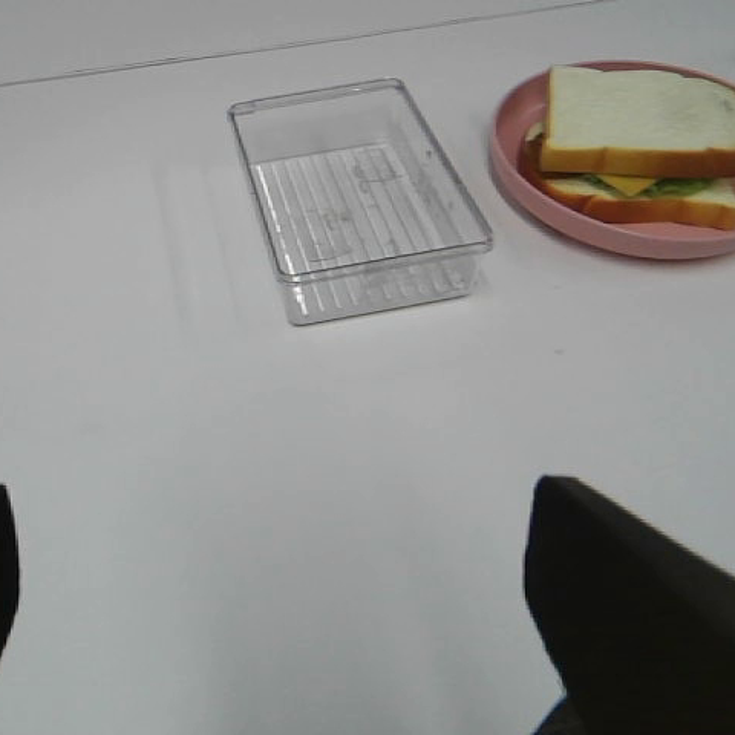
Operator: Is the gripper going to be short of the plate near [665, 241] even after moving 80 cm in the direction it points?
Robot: No.
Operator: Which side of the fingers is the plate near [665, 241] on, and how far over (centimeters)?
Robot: I need to move sideways to line up with the plate near [665, 241], and the move is 25.3 cm right.
